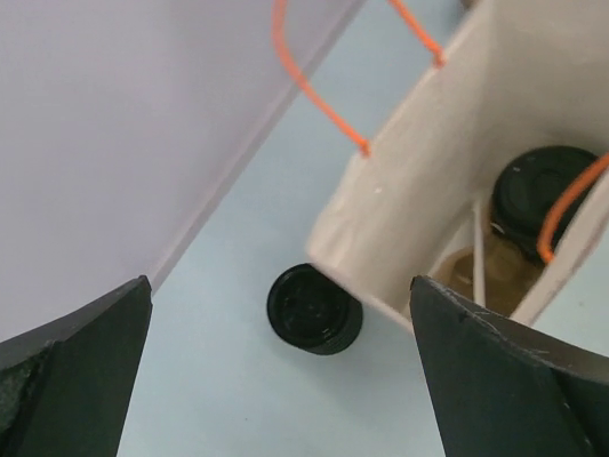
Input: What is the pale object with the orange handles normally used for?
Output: Carrying things
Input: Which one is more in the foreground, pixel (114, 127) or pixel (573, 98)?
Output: pixel (573, 98)
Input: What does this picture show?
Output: It shows a robot gripper's view of an open pale bag with orange handles and a small round black object next to it on a light surface.
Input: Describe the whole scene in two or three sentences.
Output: An open, pale bag with orange handles sits on a light bluish-grey surface, with a round black-topped object and a thin white stick inside it. Another short, round black object sits on the surface beside the bag. Two dark gripper fingers reach in from the bottom of the view.
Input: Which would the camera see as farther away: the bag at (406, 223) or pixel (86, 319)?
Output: the bag at (406, 223)
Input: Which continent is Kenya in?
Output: Africa
